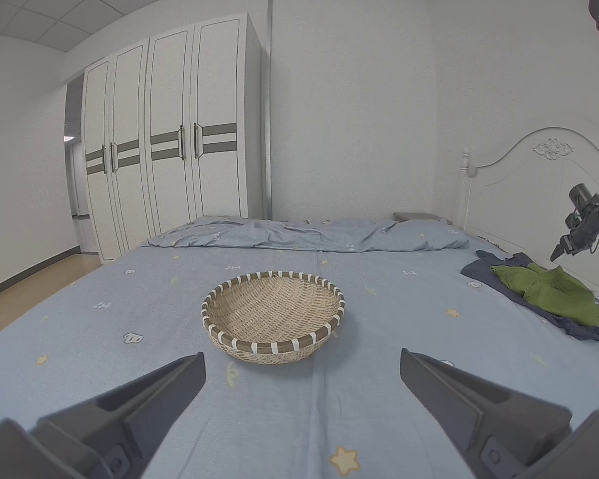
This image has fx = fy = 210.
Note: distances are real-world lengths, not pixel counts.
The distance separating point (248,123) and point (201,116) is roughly 0.33 m.
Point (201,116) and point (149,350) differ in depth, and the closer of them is point (149,350).
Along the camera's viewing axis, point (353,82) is 1.62 m out.
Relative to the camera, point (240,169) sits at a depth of 1.37 m.
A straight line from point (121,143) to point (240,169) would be 1.05 m long.
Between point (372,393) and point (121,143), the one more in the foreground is point (372,393).
